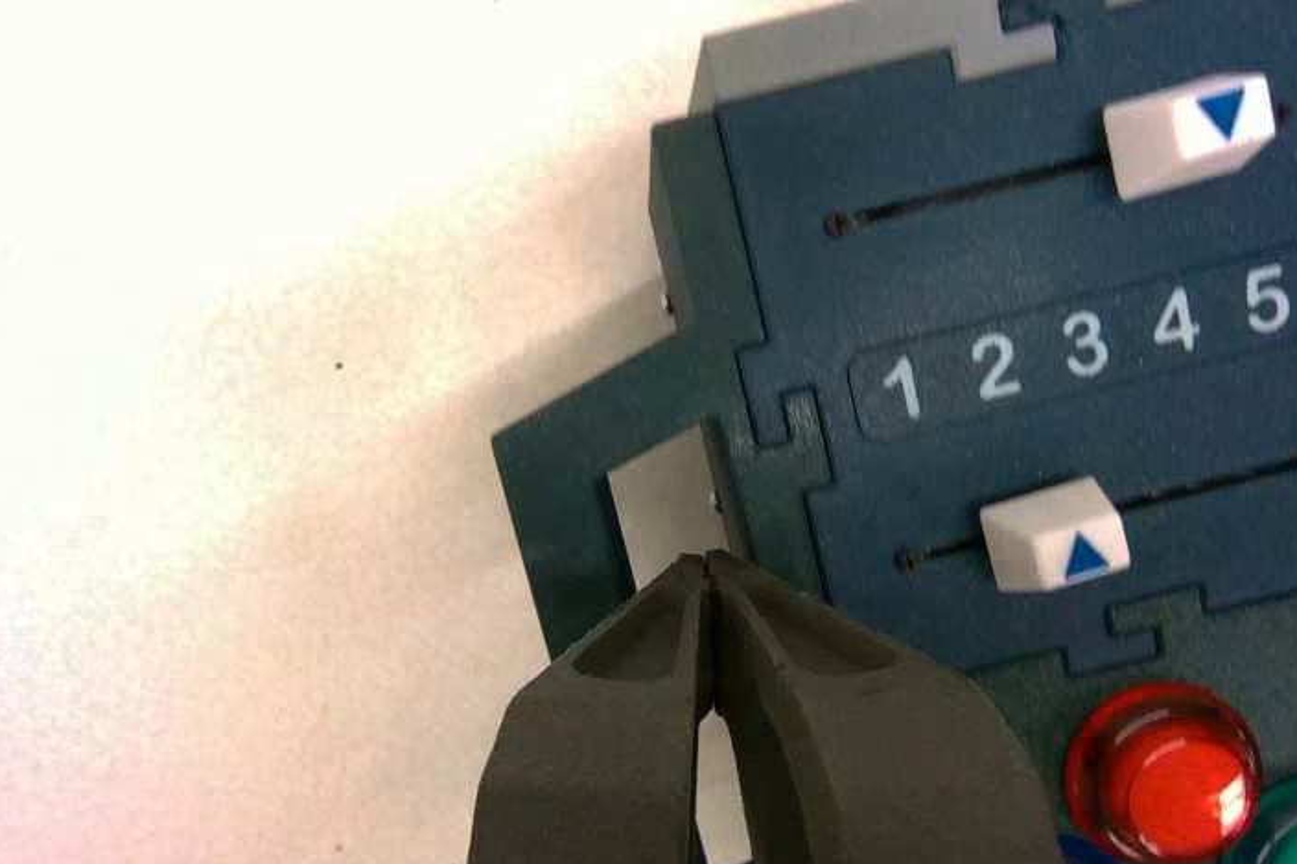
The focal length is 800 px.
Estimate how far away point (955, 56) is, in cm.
12.6
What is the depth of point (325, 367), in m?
0.197
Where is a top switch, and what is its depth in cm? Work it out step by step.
Pixel: (1191, 129)
Endpoints: (1179, 86), (1204, 179)
Apparent size = sqrt((1204 - 1179)^2 + (179 - 86)^2) = 96 px
True size: about 1.5 cm
Distance = focal length * true size / apparent size = 800 * 1.5 / 96 = 12.5 cm
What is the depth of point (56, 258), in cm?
19.3
